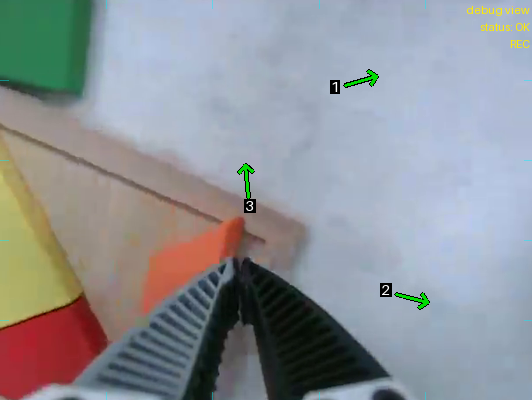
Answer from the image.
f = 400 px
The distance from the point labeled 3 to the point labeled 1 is 0.047 metres.
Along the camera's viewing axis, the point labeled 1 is 0.114 metres out.
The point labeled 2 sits 0.135 metres from the camera.
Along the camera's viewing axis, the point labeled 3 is 0.126 metres out.
